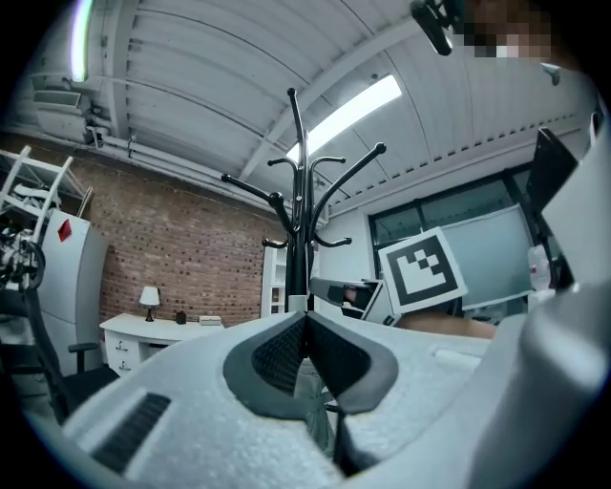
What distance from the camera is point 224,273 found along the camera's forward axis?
5.877 ft

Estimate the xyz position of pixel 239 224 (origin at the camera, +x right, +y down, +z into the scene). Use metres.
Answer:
(-1.019, -0.251, 2.072)

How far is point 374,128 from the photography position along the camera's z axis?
1310 millimetres

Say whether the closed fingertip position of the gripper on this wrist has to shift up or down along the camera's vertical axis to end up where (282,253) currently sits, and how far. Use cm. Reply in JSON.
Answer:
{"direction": "down", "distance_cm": 13.2}

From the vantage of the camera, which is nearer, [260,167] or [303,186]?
[303,186]

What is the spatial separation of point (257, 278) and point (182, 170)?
5.907 ft

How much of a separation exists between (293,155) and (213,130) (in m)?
1.072

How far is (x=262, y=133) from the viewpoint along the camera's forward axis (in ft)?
4.676

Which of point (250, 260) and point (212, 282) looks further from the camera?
point (250, 260)

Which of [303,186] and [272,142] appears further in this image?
[272,142]

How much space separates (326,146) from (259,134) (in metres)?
0.845

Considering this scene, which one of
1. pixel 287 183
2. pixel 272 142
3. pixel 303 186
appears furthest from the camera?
pixel 287 183

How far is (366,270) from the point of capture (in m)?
2.261

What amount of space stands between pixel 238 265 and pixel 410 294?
7.042ft

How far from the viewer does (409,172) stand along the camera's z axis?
6.119 feet

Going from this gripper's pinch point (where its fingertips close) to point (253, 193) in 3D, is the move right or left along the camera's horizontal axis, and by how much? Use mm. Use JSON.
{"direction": "left", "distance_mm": 136}

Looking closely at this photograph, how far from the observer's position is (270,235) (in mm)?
2417

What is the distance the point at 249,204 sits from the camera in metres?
2.254

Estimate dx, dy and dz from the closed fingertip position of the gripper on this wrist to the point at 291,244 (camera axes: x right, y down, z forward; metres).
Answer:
(-0.037, -0.048, 0.183)

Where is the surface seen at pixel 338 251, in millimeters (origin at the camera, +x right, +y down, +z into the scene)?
(624, 198, 2738)

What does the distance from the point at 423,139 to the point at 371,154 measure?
2056 mm

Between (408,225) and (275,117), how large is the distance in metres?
2.582

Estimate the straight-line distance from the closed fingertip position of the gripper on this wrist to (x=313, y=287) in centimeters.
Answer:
10.6

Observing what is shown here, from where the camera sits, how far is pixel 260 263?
2.179 meters

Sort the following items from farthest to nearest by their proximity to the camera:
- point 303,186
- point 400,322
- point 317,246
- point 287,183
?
point 317,246 → point 287,183 → point 303,186 → point 400,322

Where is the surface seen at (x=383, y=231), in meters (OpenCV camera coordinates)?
(1.481, -0.188, 2.572)

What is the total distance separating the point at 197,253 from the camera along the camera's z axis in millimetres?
1597
